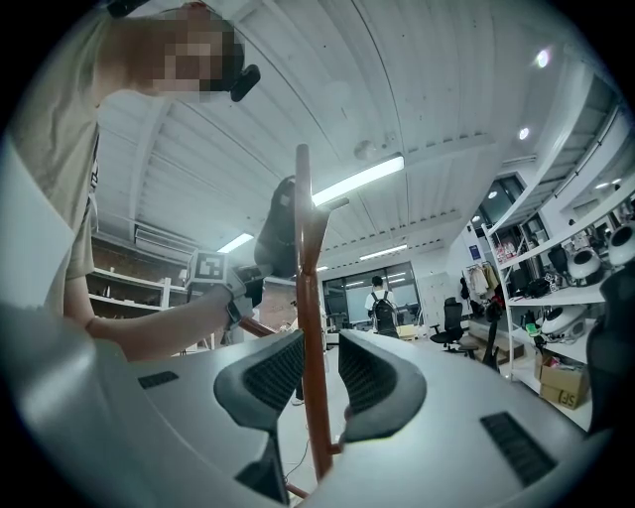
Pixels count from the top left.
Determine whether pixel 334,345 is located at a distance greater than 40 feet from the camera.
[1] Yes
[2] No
[2] No
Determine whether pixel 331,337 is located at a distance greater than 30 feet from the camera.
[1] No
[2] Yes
[1] No
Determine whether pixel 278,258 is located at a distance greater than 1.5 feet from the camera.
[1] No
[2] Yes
[1] No
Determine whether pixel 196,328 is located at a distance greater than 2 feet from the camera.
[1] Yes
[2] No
[2] No
